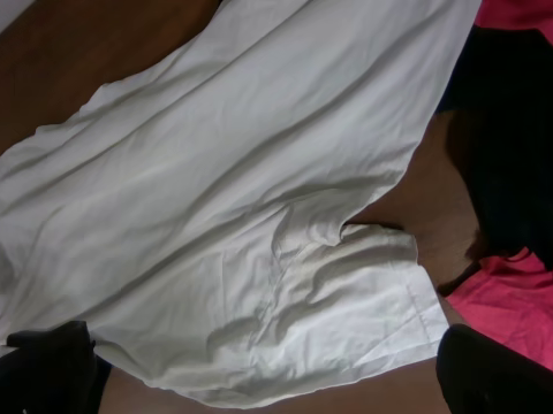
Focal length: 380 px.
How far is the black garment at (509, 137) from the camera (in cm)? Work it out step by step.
Real size ≈ 18.2 cm
Edges: (492, 251), (526, 31)
Apparent size = √((526 - 492)² + (251 - 31)²) = 223 px
Depth = focal length × real size / apparent size = 380 × 18.2 / 223 = 31.0 cm
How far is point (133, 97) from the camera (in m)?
0.41
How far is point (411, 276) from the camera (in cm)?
35.8
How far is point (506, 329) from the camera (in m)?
0.33
